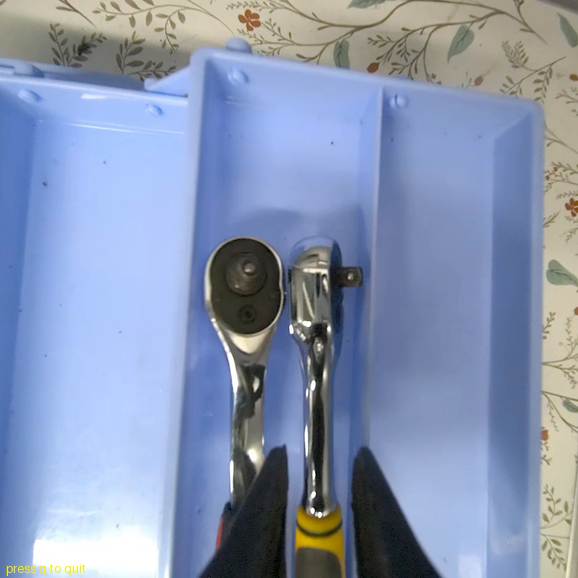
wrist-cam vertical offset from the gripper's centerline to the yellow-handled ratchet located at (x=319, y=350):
up 2.3cm
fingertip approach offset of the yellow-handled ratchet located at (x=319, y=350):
2.1cm
